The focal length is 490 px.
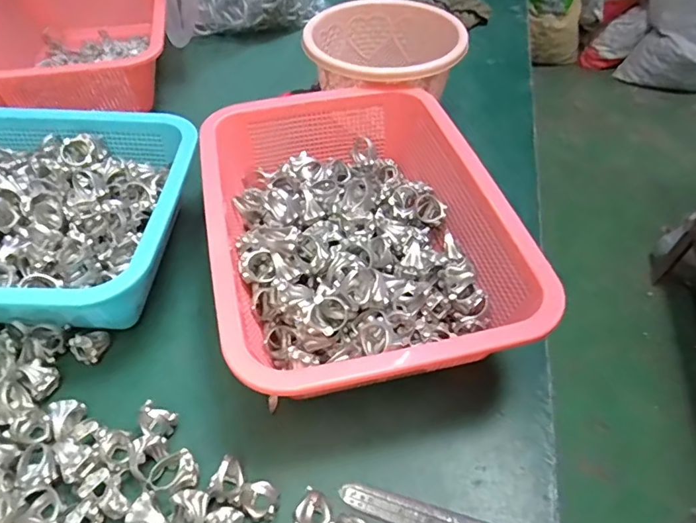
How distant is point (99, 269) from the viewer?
323 millimetres

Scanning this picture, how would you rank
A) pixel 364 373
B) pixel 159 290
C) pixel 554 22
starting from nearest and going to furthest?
pixel 364 373, pixel 159 290, pixel 554 22

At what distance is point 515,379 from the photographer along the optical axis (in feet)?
1.064

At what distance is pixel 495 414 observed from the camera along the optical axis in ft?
1.017

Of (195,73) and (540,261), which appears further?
(195,73)

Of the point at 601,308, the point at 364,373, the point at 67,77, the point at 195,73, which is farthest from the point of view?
the point at 601,308

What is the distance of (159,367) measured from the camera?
1.073 ft

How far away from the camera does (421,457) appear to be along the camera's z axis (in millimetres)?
289

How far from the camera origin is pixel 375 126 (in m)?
0.447

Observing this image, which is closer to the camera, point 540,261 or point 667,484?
point 540,261

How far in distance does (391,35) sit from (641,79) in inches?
84.66

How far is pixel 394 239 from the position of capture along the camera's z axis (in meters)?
0.333

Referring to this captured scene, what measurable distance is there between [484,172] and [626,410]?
102.2cm

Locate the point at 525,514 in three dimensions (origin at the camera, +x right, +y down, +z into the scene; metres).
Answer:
(0.099, 0.141, 0.271)

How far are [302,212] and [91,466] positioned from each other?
202 mm

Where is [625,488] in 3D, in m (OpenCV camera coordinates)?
(0.571, 0.468, 1.010)

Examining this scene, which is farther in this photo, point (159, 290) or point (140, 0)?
point (140, 0)

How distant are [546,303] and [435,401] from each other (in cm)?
9.1

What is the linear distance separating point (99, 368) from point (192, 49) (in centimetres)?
45.6

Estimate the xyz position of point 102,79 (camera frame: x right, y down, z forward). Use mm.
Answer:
(-241, -178, 482)

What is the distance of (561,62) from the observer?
2.082 m

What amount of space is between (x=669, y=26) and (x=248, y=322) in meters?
2.292

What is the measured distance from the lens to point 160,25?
19.92 inches
